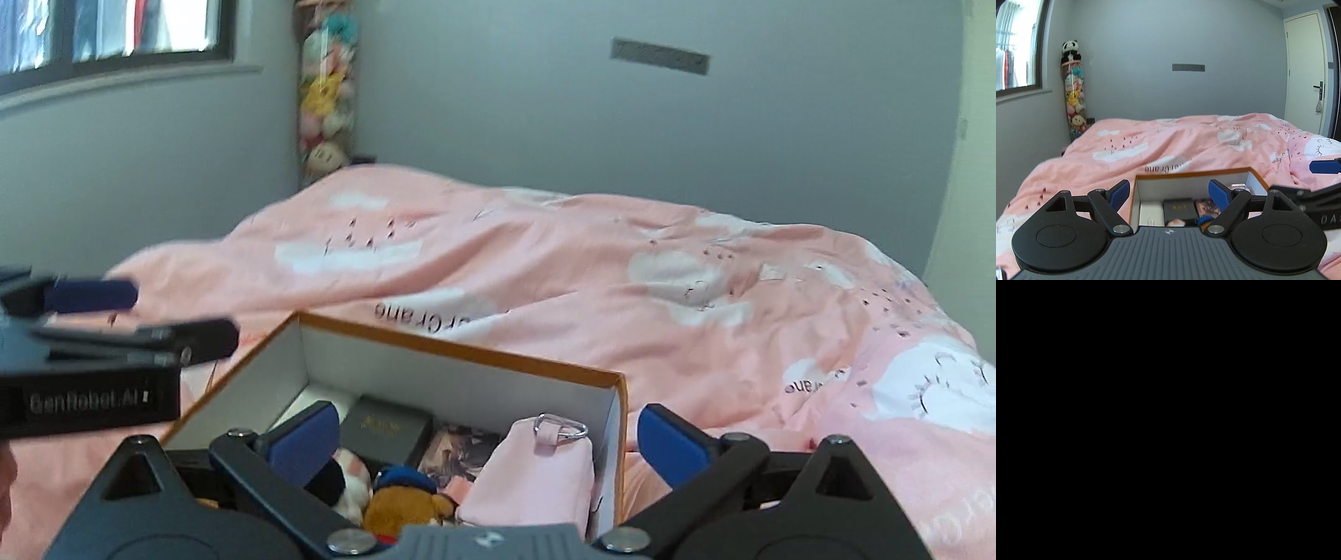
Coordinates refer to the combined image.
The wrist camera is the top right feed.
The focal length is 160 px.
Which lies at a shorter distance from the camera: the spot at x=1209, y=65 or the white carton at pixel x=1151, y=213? the white carton at pixel x=1151, y=213
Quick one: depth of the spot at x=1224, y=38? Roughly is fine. 176 cm
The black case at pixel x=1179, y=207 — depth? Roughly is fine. 37 cm
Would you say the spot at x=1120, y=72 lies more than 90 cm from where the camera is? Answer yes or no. yes
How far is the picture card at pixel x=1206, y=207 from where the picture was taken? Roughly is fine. 38 cm
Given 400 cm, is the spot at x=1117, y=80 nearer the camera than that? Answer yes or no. yes
